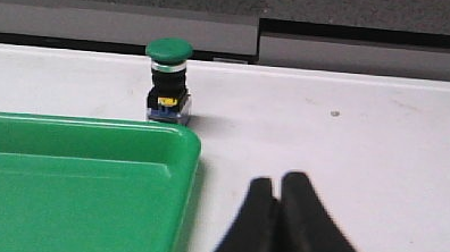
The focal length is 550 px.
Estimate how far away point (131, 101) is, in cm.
53.4
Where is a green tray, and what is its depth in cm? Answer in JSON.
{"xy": [49, 215], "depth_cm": 38.7}
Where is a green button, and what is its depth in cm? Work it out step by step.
Position in the image: (166, 50)
Edge pixels: (146, 51), (192, 51)
Size in the image = 192 - 146 = 46 px
Physical size: about 3.8 cm
Depth = focal length * physical size / size in the image = 550 * 3.8 / 46 = 45.4 cm
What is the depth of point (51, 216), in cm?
38.6
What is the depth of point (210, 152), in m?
0.47
